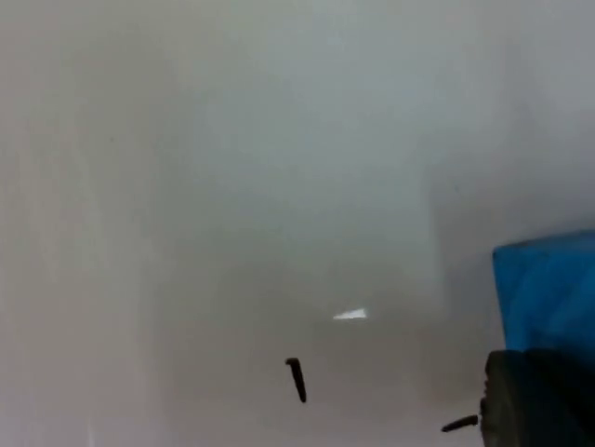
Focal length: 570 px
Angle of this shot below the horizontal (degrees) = 77
